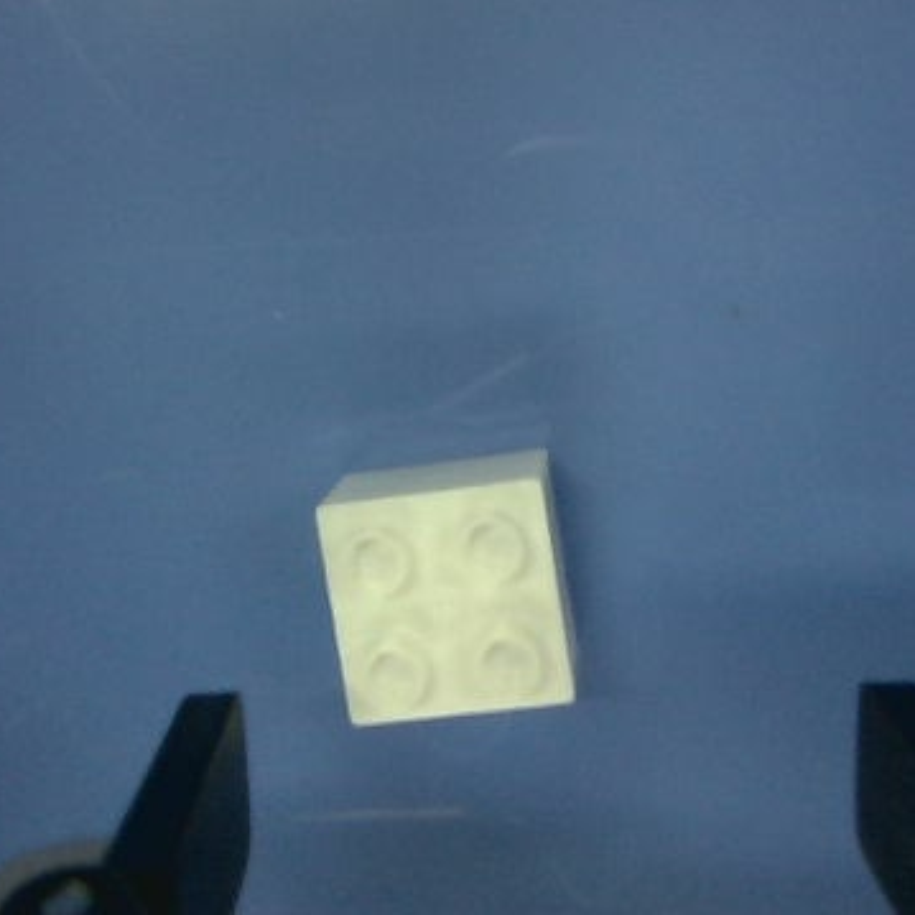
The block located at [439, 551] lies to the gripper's left.
